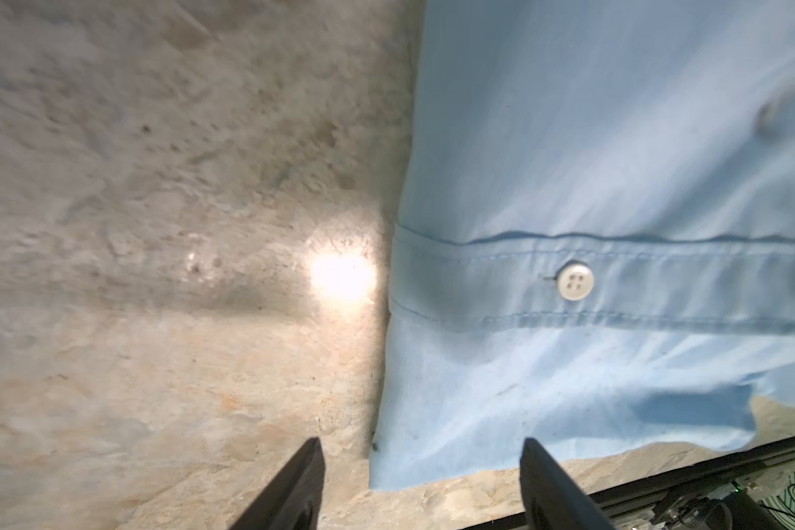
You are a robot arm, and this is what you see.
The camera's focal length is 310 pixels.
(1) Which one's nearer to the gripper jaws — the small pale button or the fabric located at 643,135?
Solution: The small pale button.
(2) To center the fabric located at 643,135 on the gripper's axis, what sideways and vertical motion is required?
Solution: Right by 59 mm and up by 80 mm.
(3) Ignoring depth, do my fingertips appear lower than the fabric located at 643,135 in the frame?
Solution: Yes.
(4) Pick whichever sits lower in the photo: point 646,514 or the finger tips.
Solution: Point 646,514.
